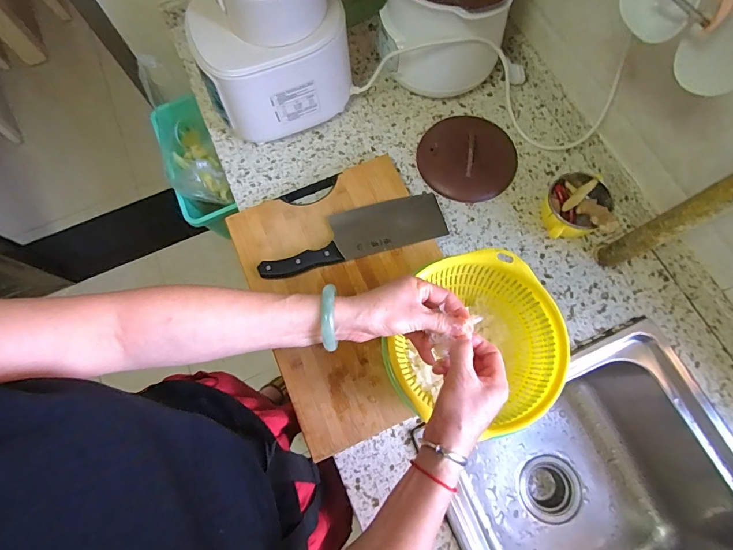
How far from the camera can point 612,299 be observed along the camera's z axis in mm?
593

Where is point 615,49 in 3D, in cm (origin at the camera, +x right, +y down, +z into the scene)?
(35.3, -31.9, 54.7)

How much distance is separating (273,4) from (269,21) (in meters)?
0.037

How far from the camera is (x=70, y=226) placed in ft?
4.887

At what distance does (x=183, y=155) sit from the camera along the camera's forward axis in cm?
82.7

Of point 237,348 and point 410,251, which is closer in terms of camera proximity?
point 237,348

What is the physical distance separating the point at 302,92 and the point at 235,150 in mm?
172

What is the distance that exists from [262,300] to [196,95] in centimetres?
56.5

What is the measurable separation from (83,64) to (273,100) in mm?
1833

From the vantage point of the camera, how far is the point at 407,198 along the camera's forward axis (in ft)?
2.056

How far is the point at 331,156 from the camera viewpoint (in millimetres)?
684

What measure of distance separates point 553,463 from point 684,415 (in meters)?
0.243

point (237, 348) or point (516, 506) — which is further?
point (516, 506)

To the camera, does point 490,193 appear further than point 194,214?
No

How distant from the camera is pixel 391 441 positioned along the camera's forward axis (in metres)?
0.542

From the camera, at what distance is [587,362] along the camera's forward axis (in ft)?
1.856

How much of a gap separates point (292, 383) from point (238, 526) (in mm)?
243

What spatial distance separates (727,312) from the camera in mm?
545

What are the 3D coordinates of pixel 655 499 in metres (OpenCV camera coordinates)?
(0.504, 0.390, 0.672)

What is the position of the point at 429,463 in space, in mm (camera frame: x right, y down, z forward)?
(56, 168, 343)

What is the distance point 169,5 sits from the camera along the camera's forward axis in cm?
74.6

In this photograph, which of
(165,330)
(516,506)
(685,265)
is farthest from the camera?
(516,506)

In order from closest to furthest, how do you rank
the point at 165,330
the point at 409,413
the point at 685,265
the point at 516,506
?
the point at 165,330 → the point at 409,413 → the point at 685,265 → the point at 516,506
